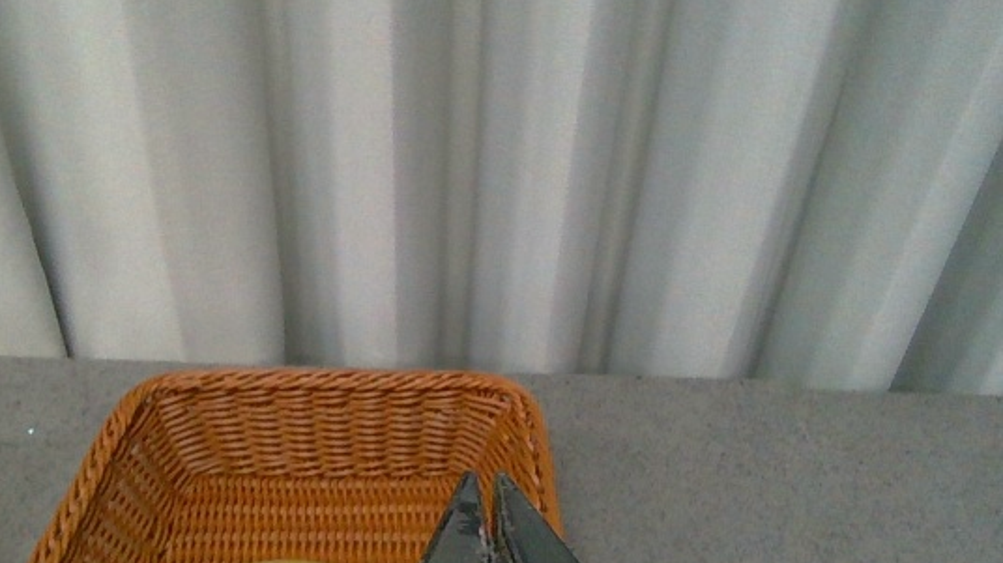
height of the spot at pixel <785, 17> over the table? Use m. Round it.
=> 0.26 meters
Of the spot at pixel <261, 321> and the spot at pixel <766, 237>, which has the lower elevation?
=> the spot at pixel <261, 321>
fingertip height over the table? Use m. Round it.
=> 0.26 meters
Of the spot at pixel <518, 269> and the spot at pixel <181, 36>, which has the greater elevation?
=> the spot at pixel <181, 36>
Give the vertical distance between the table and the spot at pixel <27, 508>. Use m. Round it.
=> 0.00 meters
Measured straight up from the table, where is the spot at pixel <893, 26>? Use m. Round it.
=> 0.25 meters
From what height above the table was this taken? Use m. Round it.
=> 0.33 meters
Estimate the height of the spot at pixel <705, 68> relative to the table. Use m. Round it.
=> 0.23 meters
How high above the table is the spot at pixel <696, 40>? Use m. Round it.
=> 0.24 meters
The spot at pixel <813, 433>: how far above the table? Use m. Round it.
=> 0.00 meters
